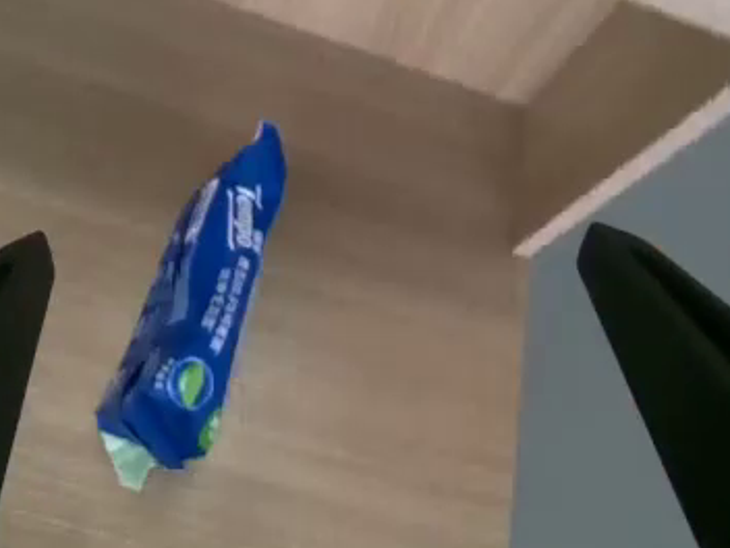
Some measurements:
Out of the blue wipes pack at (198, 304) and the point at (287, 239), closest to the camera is the blue wipes pack at (198, 304).
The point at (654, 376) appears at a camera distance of 104 millimetres.
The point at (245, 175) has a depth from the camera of 372 millimetres.
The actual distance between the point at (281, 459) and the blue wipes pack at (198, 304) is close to 138 millimetres.
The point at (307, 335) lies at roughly 467 millimetres from the camera.
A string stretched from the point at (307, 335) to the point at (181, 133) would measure 177 millimetres.
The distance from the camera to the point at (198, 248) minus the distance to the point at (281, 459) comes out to -70 millimetres.
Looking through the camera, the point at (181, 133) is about 490 millimetres away.
